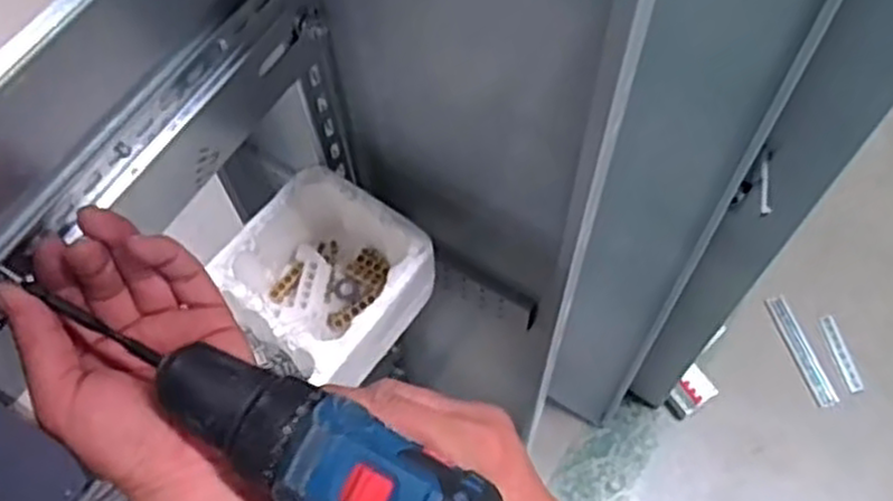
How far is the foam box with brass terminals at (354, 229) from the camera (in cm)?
62.1
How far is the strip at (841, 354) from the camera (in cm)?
158.7
